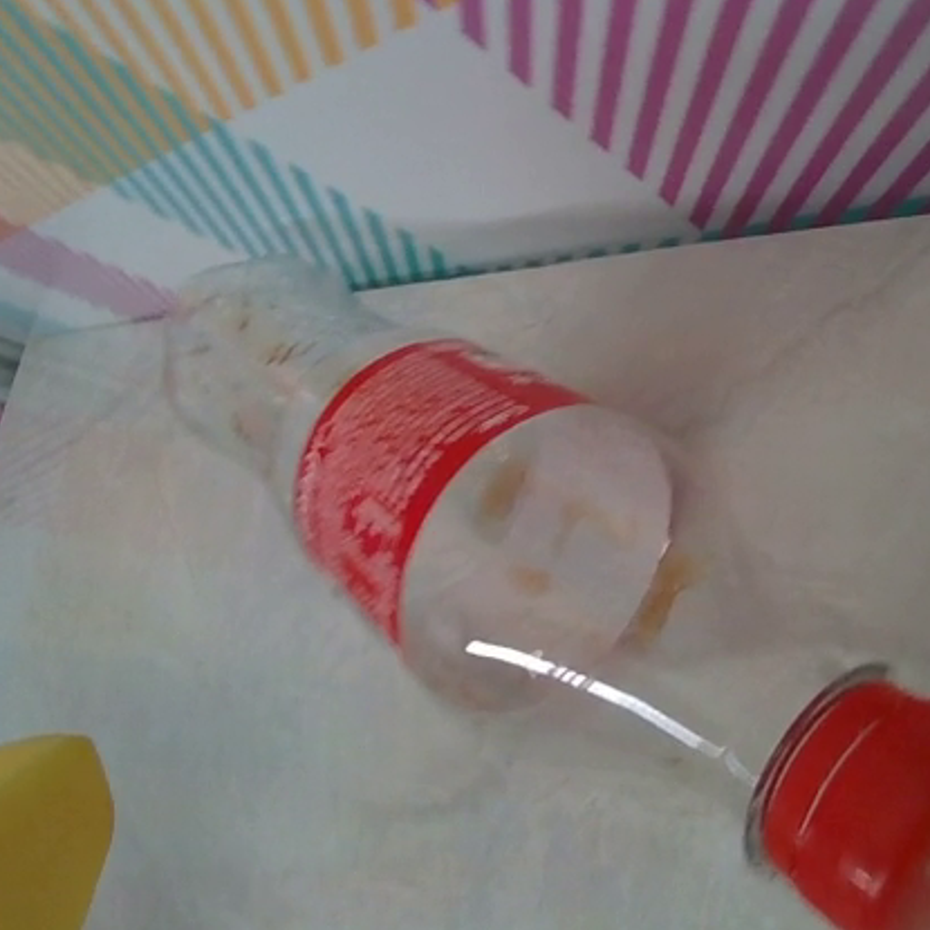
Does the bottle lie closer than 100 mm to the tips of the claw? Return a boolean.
true
